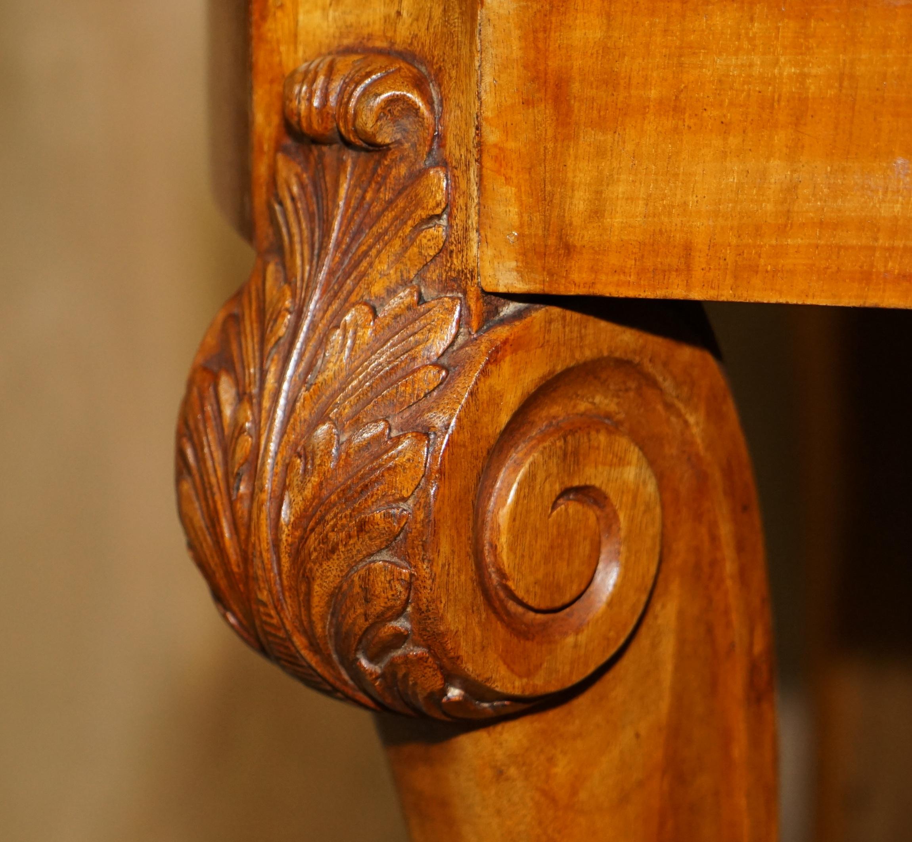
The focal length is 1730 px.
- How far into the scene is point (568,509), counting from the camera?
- 32.8 cm
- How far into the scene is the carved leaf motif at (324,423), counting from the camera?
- 31.7 cm
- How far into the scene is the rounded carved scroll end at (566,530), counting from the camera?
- 32.8 cm
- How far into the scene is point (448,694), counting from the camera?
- 32.3 cm
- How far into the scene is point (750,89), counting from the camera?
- 27.9 cm
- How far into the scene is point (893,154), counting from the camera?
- 27.2 cm
